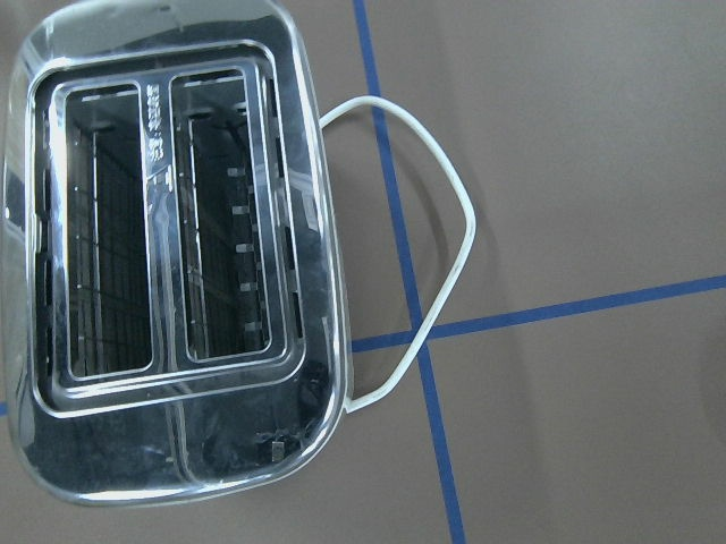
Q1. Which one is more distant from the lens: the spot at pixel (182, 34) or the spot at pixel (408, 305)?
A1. spot at pixel (408, 305)

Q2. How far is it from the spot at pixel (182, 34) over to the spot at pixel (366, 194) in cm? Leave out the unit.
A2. 20.4

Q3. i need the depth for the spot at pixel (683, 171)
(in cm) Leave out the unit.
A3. 43.8

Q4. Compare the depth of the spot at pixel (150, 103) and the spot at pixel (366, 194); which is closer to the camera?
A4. spot at pixel (150, 103)

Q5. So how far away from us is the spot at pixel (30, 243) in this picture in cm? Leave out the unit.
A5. 24.6

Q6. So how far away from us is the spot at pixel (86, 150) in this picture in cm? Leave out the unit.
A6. 28.2

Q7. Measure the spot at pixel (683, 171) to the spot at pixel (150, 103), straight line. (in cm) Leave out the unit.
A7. 41.3

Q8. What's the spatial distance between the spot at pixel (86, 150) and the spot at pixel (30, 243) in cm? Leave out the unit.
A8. 6.4

